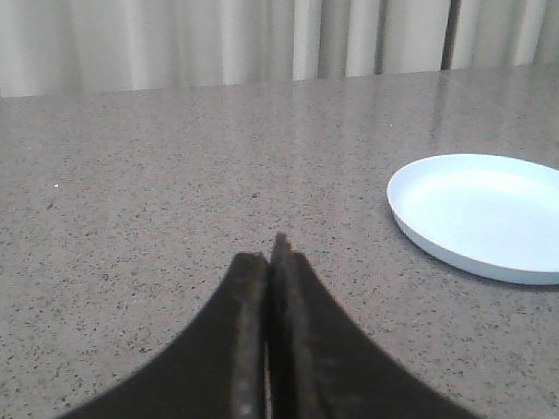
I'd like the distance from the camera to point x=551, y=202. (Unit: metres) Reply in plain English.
In camera coordinates, point x=551, y=202 has a depth of 0.477 metres.
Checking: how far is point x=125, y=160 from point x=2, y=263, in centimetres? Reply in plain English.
Point x=2, y=263 lies at a distance from point x=125, y=160 of about 18.2 centimetres.
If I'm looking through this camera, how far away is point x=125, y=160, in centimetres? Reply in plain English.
From where the picture was taken, point x=125, y=160 is about 55.7 centimetres away.
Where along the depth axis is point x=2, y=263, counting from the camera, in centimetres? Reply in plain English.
Point x=2, y=263 appears at a camera distance of 40.7 centimetres.
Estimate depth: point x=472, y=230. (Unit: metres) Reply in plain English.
Point x=472, y=230 appears at a camera distance of 0.440 metres.
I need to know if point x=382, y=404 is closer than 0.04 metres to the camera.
nope
